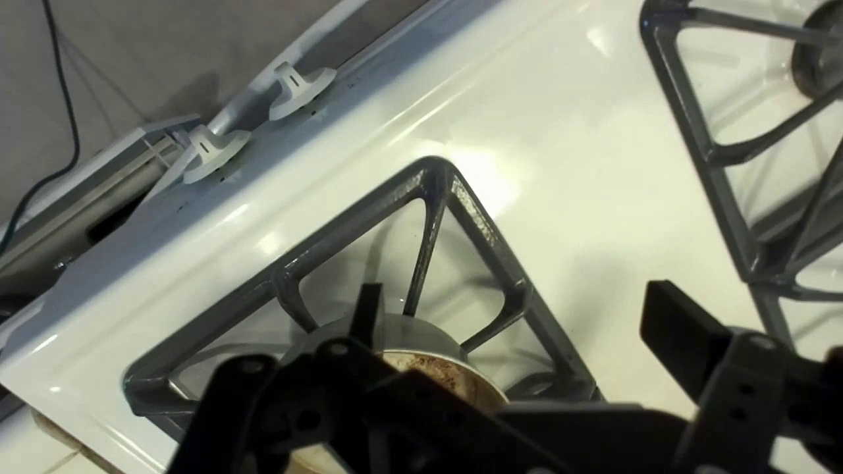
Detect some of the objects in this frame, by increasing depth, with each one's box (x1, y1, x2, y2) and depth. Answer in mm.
1. black stove grate: [124, 157, 601, 440]; 299 mm
2. white gas stove: [0, 0, 808, 474]; 311 mm
3. black stove grate: [640, 0, 843, 347]; 365 mm

